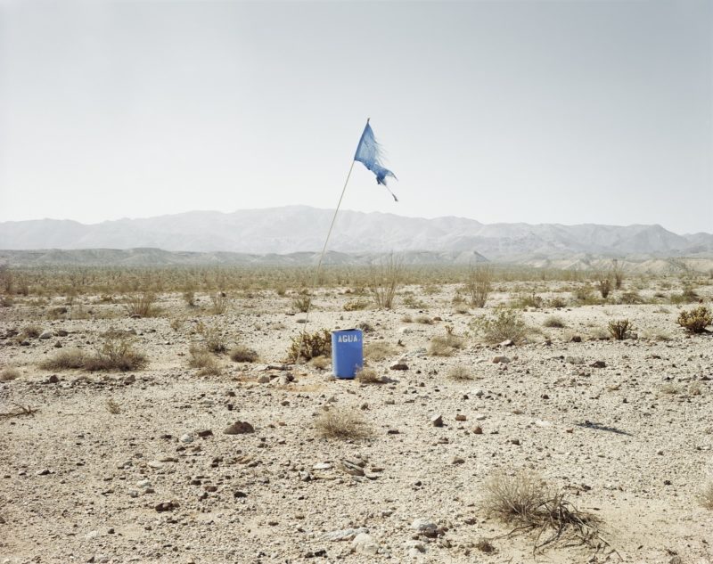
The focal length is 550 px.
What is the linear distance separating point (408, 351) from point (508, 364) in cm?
269

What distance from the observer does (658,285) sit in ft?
123

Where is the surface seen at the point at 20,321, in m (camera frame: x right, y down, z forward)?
(-11.44, 1.34, 18.78)

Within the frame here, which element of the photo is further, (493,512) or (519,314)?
(519,314)

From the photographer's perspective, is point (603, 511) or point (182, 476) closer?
point (603, 511)

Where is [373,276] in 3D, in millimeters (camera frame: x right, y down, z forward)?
(781, -240, 24766)

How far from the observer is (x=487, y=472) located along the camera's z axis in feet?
19.8

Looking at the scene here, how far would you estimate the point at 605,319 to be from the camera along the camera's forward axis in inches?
656

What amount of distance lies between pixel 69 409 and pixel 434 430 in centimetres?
576

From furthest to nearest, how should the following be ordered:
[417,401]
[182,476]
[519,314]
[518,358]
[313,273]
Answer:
1. [313,273]
2. [519,314]
3. [518,358]
4. [417,401]
5. [182,476]

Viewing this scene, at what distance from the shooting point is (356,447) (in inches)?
275

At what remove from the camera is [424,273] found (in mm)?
65875

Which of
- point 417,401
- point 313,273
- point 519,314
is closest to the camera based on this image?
point 417,401

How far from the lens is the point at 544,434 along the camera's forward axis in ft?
24.0

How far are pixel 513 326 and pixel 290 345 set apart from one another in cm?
579

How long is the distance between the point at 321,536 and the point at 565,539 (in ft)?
6.70

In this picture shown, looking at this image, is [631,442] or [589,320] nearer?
[631,442]

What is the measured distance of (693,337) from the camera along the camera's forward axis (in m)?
13.6

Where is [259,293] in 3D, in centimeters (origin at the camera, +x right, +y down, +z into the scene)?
(-545, 65, 3108)

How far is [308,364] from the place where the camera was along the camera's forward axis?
39.9 ft

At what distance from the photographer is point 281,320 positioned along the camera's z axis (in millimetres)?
18438

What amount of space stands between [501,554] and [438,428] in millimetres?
3292

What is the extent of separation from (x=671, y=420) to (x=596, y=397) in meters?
1.26
